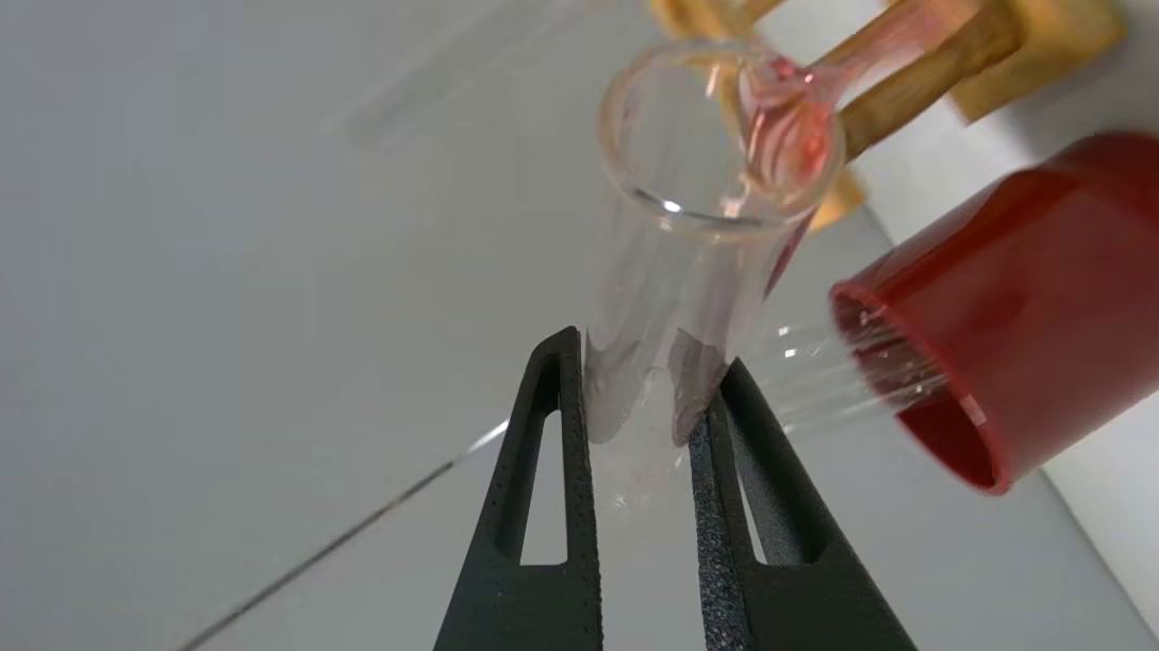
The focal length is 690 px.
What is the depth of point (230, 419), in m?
0.44
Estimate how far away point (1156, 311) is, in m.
0.18
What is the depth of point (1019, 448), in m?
0.18
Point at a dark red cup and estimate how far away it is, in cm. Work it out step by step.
Position in the image: (1030, 286)
Opposite edges: (991, 185), (1136, 402)
Apparent span = √((1136 − 991)² + (402 − 185)²) = 261 px
Physical span ≈ 7.3 cm
Depth = focal length × physical span / apparent span = 690 × 7.3 / 261 = 19.3 cm
